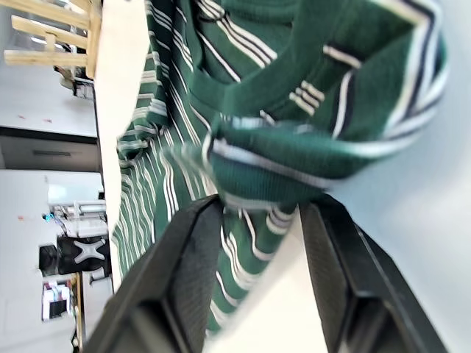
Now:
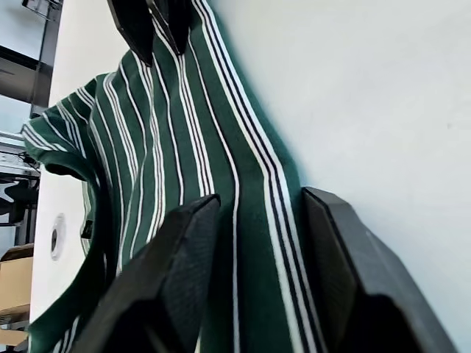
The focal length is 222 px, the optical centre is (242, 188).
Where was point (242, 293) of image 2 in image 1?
moved
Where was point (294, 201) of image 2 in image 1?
moved
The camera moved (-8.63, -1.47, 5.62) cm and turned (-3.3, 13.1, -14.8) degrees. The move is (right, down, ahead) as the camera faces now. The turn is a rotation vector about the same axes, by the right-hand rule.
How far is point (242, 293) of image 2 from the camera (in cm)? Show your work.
Match in image 1: it moved, so can't triangulate
Depth ≈ 8.4 cm
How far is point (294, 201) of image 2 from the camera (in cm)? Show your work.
Match in image 1: it moved, so can't triangulate
Depth ≈ 8.9 cm
